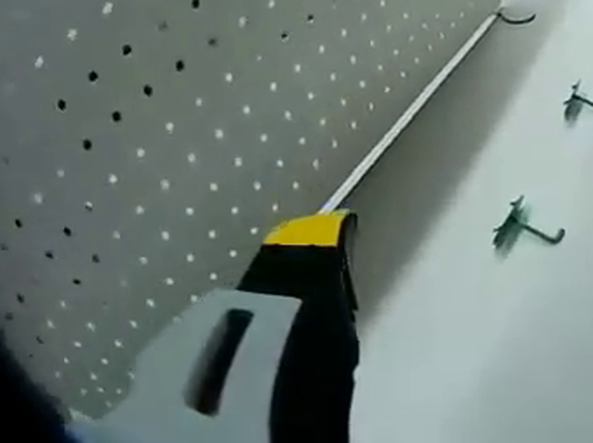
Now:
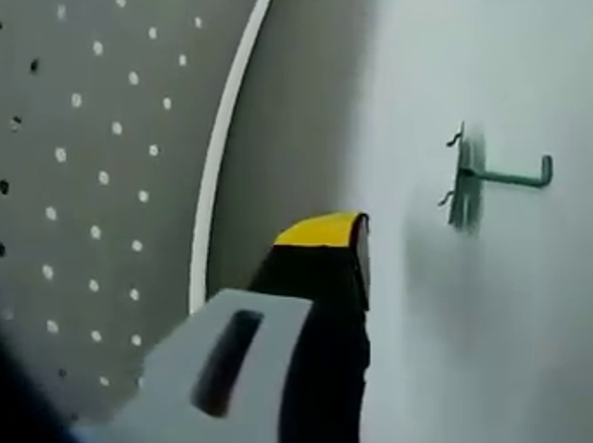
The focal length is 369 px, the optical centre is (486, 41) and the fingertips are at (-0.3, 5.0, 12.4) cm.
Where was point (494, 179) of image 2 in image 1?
[529, 230]
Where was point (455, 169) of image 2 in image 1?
[507, 216]
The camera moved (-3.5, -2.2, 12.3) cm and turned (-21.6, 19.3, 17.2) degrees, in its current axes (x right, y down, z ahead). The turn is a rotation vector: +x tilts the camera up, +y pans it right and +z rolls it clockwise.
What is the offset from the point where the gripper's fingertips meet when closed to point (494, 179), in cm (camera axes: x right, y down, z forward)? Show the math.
Same point in image 1: (529, 230)
Lens distortion: too large to triangulate
Depth by eye ≈ 14.8 cm
Right of the camera ≈ 0.3 cm
Down from the camera ≈ 5.8 cm
Offset = (right, down, depth) − fingertips = (0.3, 5.8, 14.8) − (-0.3, 5.0, 12.4) = (0.6, 0.8, 2.4) cm
Between the fingers? no
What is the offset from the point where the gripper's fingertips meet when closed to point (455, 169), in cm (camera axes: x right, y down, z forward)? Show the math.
Same point in image 1: (507, 216)
Lens distortion: too large to triangulate
Depth by eye ≈ 13.6 cm
Right of the camera ≈ -1.2 cm
Down from the camera ≈ 4.9 cm
Offset = (right, down, depth) − fingertips = (-1.2, 4.9, 13.6) − (-0.3, 5.0, 12.4) = (-0.9, -0.1, 1.2) cm
Between the fingers? maybe
